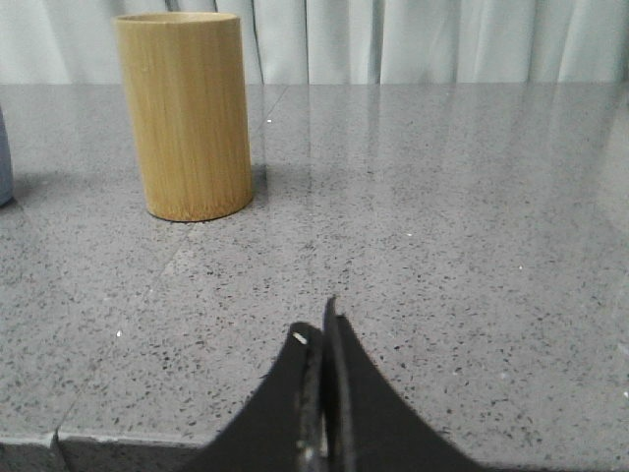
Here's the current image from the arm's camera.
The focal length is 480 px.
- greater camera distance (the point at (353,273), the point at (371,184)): The point at (371,184)
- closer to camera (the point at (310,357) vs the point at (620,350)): The point at (310,357)
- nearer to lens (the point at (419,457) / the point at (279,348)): The point at (419,457)
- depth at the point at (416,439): 6.8 centimeters
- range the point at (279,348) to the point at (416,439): 16.4 centimeters
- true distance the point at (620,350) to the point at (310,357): 18.9 centimeters
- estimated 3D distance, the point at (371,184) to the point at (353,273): 13.3 centimeters
